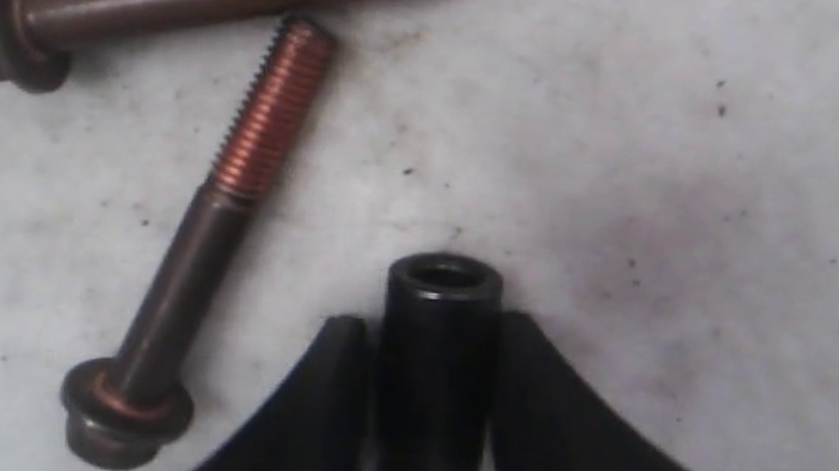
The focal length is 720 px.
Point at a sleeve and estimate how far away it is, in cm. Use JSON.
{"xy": [438, 378], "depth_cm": 10.4}
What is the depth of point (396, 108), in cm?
11.0
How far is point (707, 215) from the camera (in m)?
0.110
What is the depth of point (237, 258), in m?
0.117
